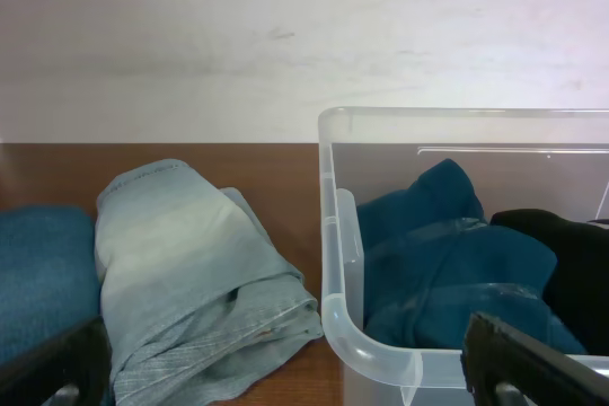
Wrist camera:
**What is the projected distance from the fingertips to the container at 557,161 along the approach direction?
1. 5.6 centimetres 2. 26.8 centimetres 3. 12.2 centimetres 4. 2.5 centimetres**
2. 26.8 centimetres

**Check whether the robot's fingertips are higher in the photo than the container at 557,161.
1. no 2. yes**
1. no

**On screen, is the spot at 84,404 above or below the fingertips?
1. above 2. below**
2. below

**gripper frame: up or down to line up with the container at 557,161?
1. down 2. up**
1. down

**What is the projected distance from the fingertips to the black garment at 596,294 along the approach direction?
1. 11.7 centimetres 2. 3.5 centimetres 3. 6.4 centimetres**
1. 11.7 centimetres

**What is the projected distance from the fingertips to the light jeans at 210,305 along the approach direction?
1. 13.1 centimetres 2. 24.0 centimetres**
1. 13.1 centimetres

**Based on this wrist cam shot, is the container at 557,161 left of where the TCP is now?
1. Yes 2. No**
2. No

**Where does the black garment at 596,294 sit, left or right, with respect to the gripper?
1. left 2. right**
2. right

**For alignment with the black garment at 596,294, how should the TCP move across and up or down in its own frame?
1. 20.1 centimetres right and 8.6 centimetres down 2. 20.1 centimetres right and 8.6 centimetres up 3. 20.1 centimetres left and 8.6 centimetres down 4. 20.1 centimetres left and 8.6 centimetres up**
1. 20.1 centimetres right and 8.6 centimetres down

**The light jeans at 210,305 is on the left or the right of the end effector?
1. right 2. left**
2. left

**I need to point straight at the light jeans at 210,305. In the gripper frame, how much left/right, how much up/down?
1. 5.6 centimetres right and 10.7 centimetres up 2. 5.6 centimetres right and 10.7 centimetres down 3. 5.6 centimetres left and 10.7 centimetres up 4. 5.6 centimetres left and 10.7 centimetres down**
4. 5.6 centimetres left and 10.7 centimetres down

